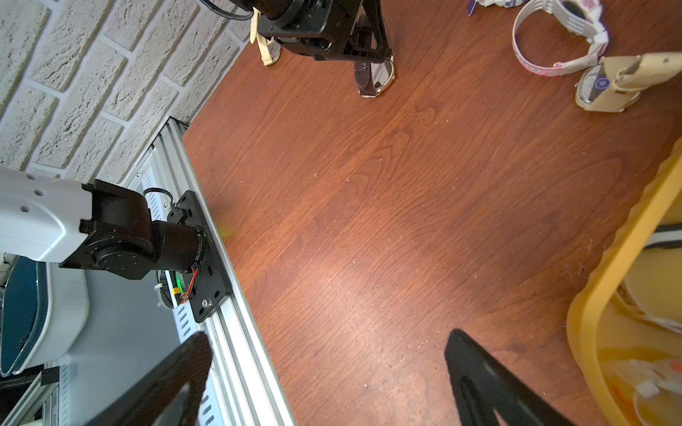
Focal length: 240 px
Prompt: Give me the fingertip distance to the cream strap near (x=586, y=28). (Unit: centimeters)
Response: 27.6

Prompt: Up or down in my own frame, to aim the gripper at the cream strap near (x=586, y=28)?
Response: up

